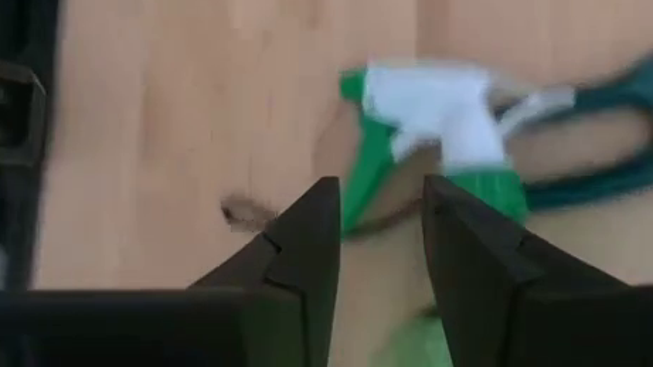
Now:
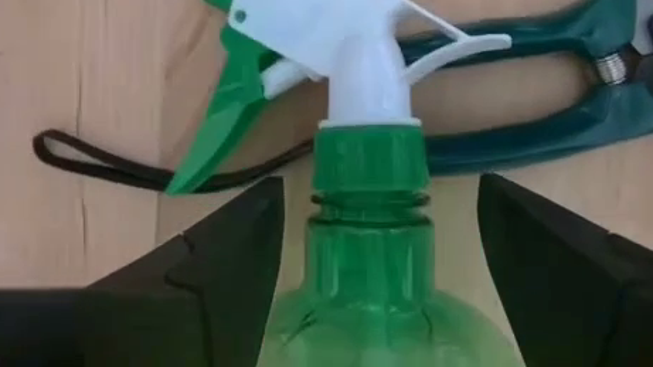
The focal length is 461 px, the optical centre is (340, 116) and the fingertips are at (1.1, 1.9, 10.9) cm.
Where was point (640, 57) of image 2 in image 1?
out of view
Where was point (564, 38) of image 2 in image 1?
[624, 93]
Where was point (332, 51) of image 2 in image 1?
[441, 117]
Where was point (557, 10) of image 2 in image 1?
[615, 73]
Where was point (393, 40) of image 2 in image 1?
[486, 105]
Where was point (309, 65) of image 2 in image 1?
[425, 130]
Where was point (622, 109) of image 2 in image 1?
out of view
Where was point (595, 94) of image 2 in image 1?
out of view
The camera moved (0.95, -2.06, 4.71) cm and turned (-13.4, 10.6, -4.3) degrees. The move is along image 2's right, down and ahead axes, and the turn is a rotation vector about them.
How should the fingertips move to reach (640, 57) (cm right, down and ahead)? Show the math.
In image 1: out of view, so can't triangulate
Depth by eye ≈ 14.2 cm
Right of the camera ≈ 9.4 cm
Down from the camera ≈ -1.8 cm
From the fingertips = (right, down, depth) - fingertips = (9.4, -1.8, 14.2) - (1.1, 1.9, 10.9) = (8.3, -3.7, 3.3) cm
Between the fingers? no
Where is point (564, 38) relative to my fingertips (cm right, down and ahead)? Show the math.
In image 1: (624, 93)
Lens distortion: small
Corrected for the turn = (624, 93) rotated by (13.4, -10.6, 4.3) degrees = (529, 6)
Shift in x = 529 - 564 = -35 px
Pixels from centre = 529 - 340 = 189 px
Depth = (focal length × move right - pixels from centre × move ahead) / shift = (461 × 0.95 - 189 × 4.71) / (-35) = (437.95 - 890.19) / (-35) = -452.24 / (-35) = 12.9 cm
Right of the camera = (x - centre x) × depth / focal length = (564 - 340) × 12.9 / 461 = 6.3 cm
Down from the camera = (y - centre y) × depth / focal length = (38 - 116) × 12.9 / 461 = -2.2 cm
From the fingertips = (right, down, depth) - fingertips = (6.3, -2.2, 12.9) - (1.1, 1.9, 10.9) = (5.2, -4.1, 2.0) cm
Between the fingers? no
